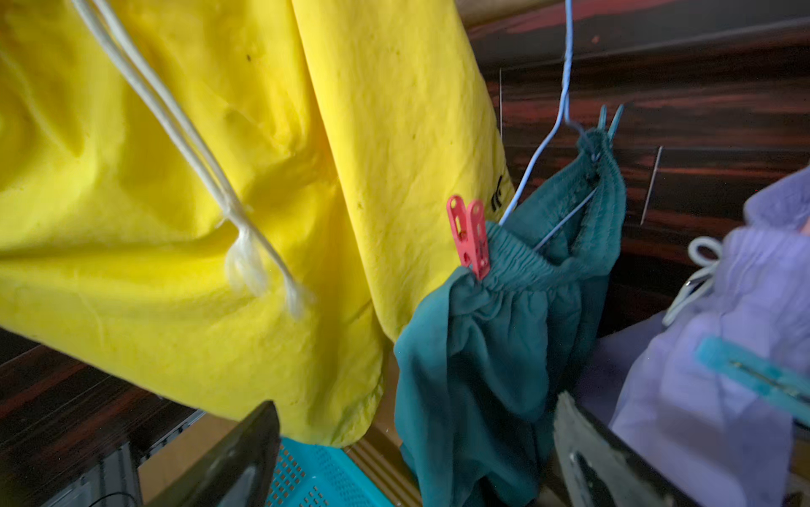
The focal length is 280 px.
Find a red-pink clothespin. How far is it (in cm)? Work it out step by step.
Pixel: (468, 238)
Endpoints: (454, 239), (486, 235)
Span in pixels = sqrt((486 - 454)**2 + (239 - 235)**2) = 32 px
Physical span ~ 2.1 cm
Depth = focal length * physical span / span in pixels = 280 * 2.1 / 32 = 18.4 cm
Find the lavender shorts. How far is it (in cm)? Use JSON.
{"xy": [723, 307], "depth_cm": 13.3}
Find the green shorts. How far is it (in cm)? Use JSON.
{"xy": [483, 351], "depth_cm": 21.8}
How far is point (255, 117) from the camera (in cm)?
15.7
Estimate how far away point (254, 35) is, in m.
0.148
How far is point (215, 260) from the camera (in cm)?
18.2
